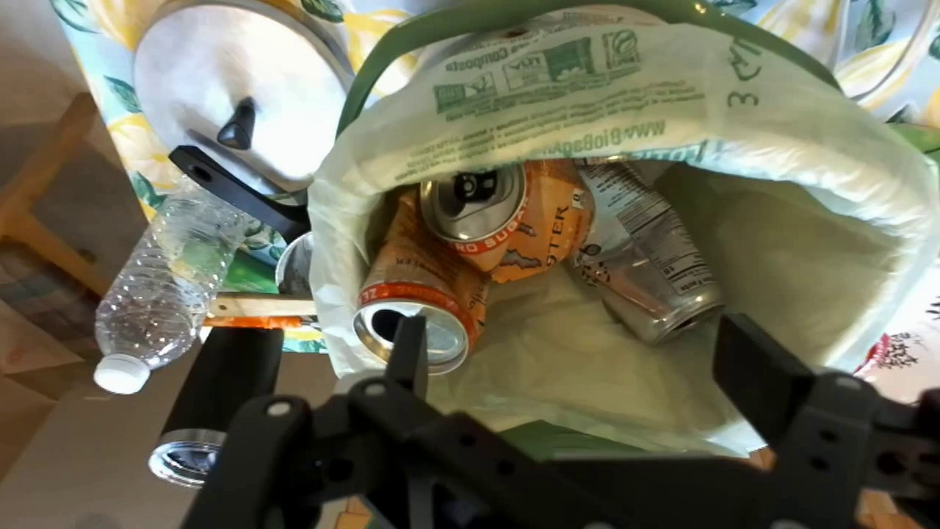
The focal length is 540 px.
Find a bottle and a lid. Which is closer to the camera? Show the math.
Bottle: at (164, 287), depth: about 38.4 cm
Lid: at (122, 372), depth: about 34.2 cm
Compare the depths: 34.2 < 38.4
Closer: lid
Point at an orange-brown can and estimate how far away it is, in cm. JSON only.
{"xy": [510, 214], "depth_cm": 23.7}
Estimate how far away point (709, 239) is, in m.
0.364
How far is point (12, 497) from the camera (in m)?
1.286
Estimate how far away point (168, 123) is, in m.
0.400
